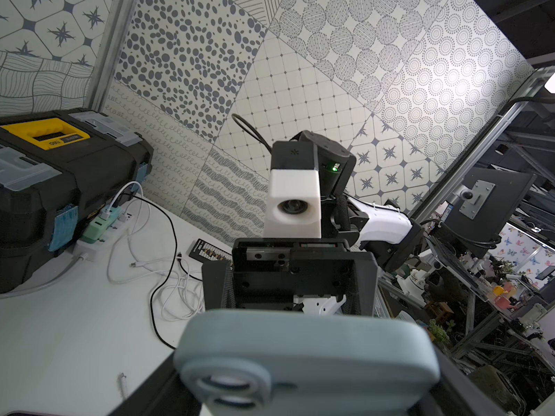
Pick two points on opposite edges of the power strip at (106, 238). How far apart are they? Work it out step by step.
Real size ≈ 14.0 cm
Edge pixels: (79, 255), (132, 224)
Size in pixels = sqrt((132 - 79)^2 + (255 - 224)^2) = 61 px
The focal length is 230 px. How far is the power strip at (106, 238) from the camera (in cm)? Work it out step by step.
Depth = focal length * real size / size in pixels = 230 * 14.0 / 61 = 52.8 cm
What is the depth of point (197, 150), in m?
0.747
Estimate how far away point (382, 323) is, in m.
0.063
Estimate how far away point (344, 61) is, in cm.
65.4
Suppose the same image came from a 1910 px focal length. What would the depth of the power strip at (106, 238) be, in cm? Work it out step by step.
Depth = focal length * real size / size in pixels = 1910 * 14.0 / 61 = 438.4 cm
